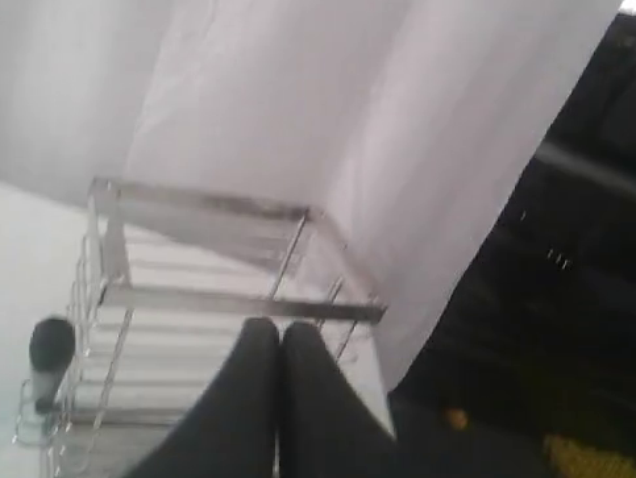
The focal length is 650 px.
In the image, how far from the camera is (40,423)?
18.63 inches

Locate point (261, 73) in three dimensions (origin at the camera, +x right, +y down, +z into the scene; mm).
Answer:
(-64, -187, 718)

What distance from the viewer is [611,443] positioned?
1.780 meters

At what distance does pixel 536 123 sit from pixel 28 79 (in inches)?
22.89

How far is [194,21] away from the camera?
685 mm

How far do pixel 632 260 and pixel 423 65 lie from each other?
3.728ft

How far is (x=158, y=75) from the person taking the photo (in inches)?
27.90

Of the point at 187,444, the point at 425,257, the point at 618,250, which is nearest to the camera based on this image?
the point at 187,444

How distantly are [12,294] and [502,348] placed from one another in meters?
1.396

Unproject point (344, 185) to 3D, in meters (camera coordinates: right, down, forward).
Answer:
(0.032, -0.066, 0.792)

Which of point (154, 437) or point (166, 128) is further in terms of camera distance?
point (166, 128)

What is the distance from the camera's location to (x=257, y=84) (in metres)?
0.724

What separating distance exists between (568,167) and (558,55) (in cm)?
59.0

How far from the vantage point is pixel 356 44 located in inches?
28.11

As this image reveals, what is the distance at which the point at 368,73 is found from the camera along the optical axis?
0.732m

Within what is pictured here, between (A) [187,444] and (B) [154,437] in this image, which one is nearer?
(A) [187,444]

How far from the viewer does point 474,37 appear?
716mm

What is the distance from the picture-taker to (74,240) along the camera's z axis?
68.0 centimetres

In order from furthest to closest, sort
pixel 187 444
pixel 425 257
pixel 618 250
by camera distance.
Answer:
pixel 618 250 > pixel 425 257 > pixel 187 444

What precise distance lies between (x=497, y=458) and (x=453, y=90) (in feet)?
3.752

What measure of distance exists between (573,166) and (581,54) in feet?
1.902

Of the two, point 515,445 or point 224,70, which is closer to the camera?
point 224,70

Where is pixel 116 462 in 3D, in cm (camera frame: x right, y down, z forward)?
(-14.2, 15.6, 46.3)
